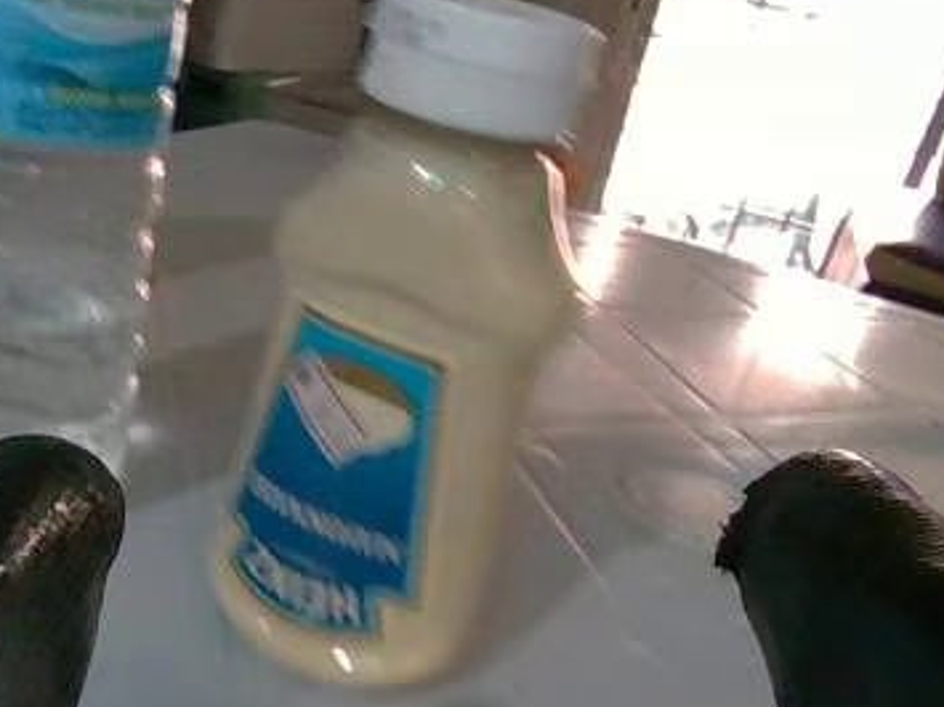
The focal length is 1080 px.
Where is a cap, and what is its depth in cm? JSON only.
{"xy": [469, 59], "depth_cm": 16.9}
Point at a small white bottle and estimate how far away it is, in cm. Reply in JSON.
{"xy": [429, 285], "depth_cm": 18.0}
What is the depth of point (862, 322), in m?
0.62
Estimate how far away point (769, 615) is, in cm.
9.7
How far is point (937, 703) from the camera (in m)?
0.07
